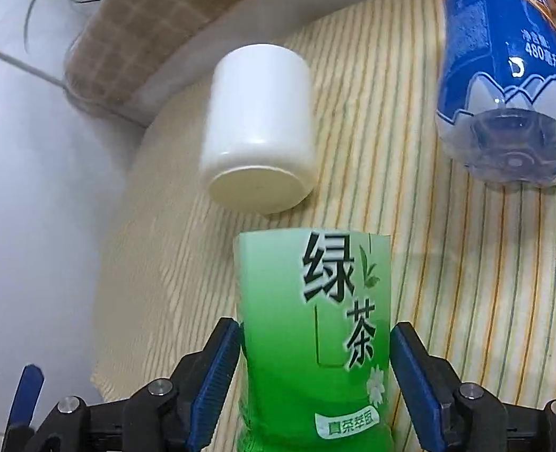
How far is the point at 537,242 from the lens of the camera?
0.11 metres

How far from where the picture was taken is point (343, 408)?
90 mm

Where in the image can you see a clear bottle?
[513, 74]

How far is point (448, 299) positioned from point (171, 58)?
0.44 meters

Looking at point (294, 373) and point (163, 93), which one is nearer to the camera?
point (294, 373)

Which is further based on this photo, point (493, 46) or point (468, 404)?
point (493, 46)

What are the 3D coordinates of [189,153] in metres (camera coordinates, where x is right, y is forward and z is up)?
(-0.102, 0.358, 0.082)

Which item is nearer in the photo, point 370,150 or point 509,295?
point 509,295

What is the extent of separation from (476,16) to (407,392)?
143 millimetres

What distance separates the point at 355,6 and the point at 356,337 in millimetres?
292

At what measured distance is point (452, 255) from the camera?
0.445 feet

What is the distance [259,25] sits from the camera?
32.6cm

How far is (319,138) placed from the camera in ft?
0.72

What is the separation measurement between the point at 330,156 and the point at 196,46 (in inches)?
11.32

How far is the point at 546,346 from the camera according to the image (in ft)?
0.30

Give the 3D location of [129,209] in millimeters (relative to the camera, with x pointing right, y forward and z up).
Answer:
(-223, 452, 26)

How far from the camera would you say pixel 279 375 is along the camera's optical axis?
9.2 centimetres

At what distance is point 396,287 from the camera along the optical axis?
15.0 centimetres
